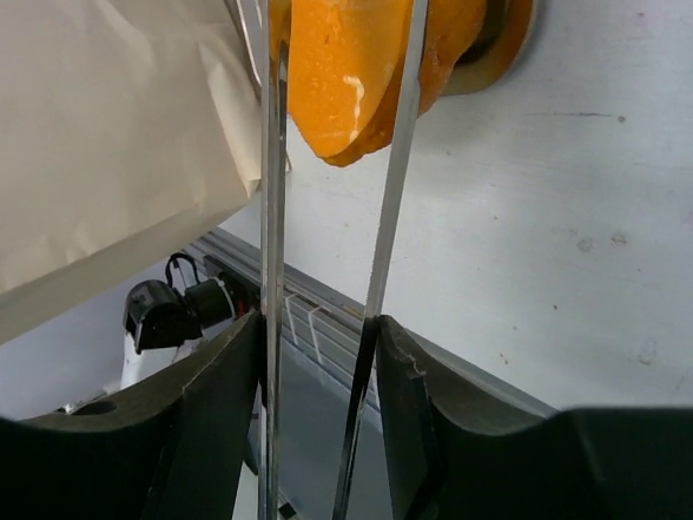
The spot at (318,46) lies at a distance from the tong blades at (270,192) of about 6.1 centimetres.
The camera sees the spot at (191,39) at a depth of 34.7 centimetres.
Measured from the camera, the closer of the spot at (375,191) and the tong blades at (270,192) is the tong blades at (270,192).
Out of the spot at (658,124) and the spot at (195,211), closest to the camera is the spot at (658,124).
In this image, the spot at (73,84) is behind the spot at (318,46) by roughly 13.6 centimetres.
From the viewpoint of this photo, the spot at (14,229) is 29.4 centimetres away.
